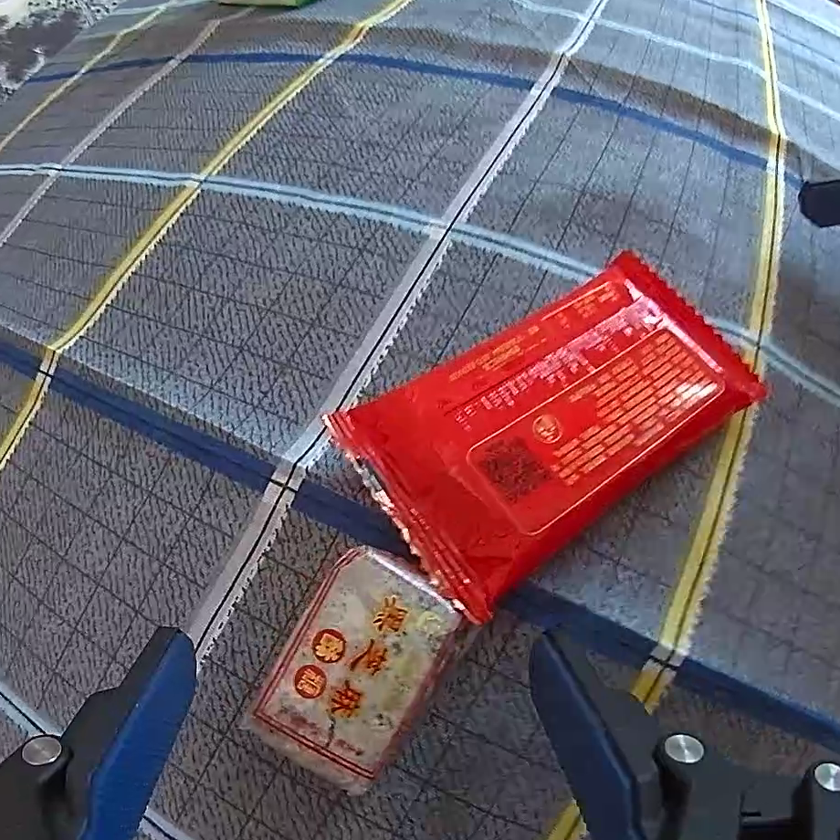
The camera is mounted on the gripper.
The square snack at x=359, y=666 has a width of 3.2 cm.
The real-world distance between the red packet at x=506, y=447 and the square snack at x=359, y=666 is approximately 5.9 cm.
